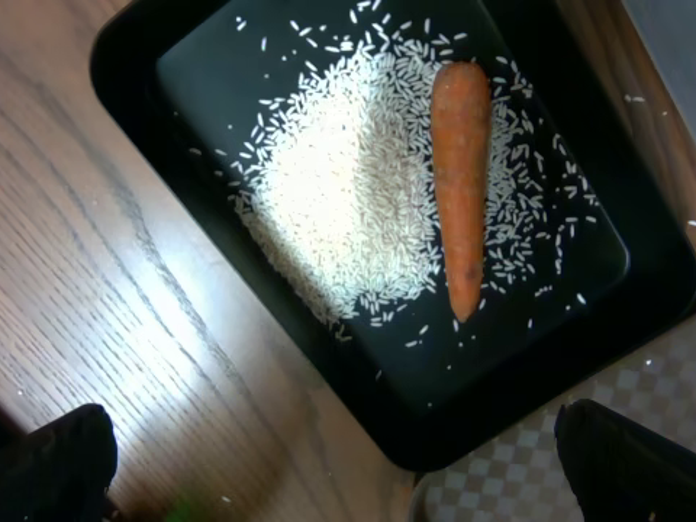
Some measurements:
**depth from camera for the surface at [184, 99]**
23.8 cm

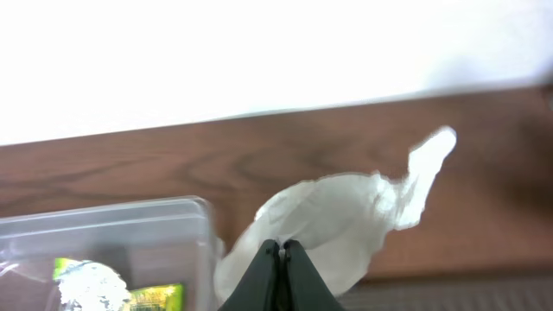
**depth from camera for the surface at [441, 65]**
42.5 cm

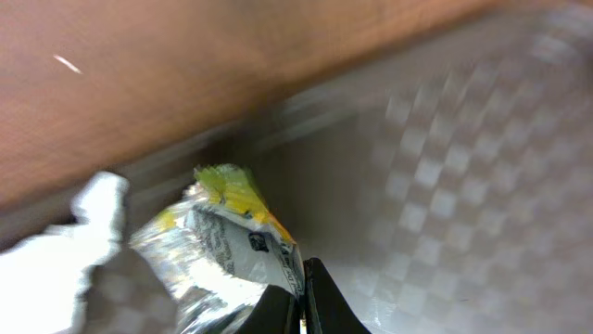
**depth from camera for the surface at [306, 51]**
18.1 cm

